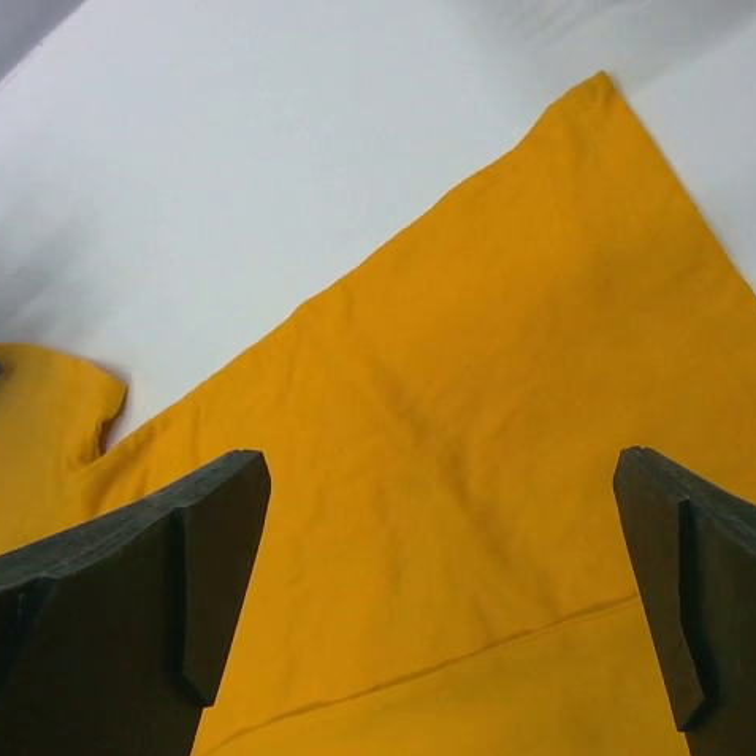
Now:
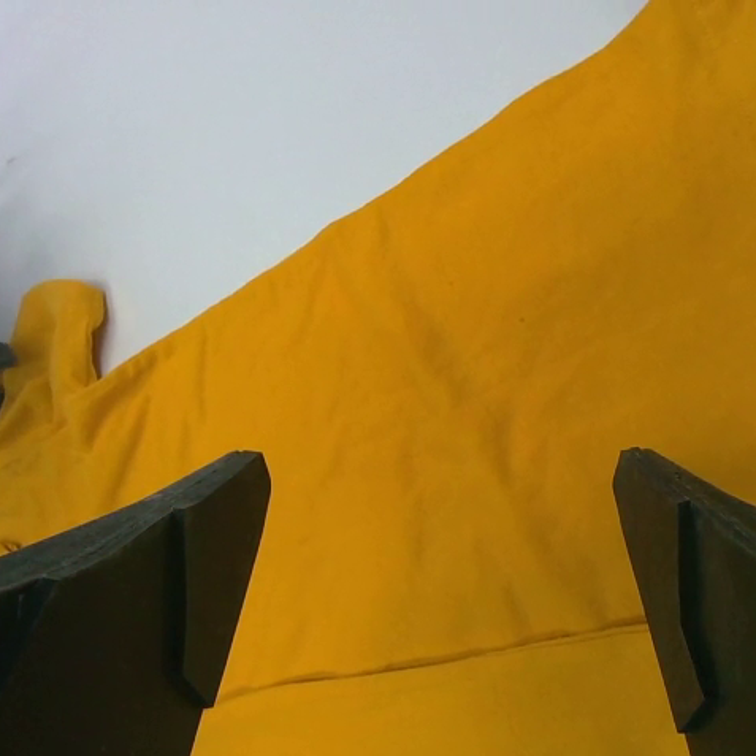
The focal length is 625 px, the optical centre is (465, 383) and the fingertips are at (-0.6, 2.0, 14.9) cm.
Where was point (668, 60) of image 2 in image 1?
[564, 154]
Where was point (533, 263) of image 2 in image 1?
[473, 320]
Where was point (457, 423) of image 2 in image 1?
[420, 460]
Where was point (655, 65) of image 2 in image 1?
[554, 158]
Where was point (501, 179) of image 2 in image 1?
[443, 254]
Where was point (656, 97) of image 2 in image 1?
[558, 182]
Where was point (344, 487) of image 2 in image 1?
[327, 527]
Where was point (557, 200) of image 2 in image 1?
[488, 268]
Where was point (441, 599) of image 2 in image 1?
[417, 618]
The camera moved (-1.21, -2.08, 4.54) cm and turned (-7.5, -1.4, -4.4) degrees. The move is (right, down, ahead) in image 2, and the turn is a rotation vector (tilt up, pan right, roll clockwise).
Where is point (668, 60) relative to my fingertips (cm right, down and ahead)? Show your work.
In image 1: (564, 154)
Lens distortion: small
Without the rotation = (564, 154) rotated by (7.5, 1.4, 4.4) degrees = (608, 64)
Parallax in x = 608 - 668 = -60 px
Pixels from centre = 608 - 465 = 143 px
Depth = (focal length * move right - pixels from centre * move ahead) / parallax = (625 * (-1.21) - 143 * 4.54) / (-60) = (-756.25 - 649.22) / (-60) = -1405.47 / (-60) = 23.4 cm
Right of the camera ~ 7.7 cm
Down from the camera ~ -12.3 cm
Offset = (right, down, depth) - fingertips = (7.7, -12.3, 23.4) - (-0.6, 2.0, 14.9) = (8.3, -14.3, 8.5) cm
Between the fingers? no
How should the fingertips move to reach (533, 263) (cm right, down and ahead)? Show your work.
In image 1: (473, 320)
Lens distortion: small
Without the rotation = (473, 320) rotated by (7.5, 1.4, 4.4) degrees = (497, 237)
Parallax in x = 497 - 533 = -36 px
Pixels from centre = 497 - 465 = 32 px
Depth = (focal length * move right - pixels from centre * move ahead) / parallax = (625 * (-1.21) - 32 * 4.54) / (-36) = (-756.25 - 145.28) / (-36) = -901.53 / (-36) = 25.0 cm
Right of the camera = (x - centre x) * depth / focal length = (533 - 465) * 25.0 / 625 = 2.7 cm
Down from the camera = (y - centre y) * depth / focal length = (263 - 383) * 25.0 / 625 = -4.8 cm
Offset = (right, down, depth) - fingertips = (2.7, -4.8, 25.0) - (-0.6, 2.0, 14.9) = (3.3, -6.8, 10.1) cm
Between the fingers? no
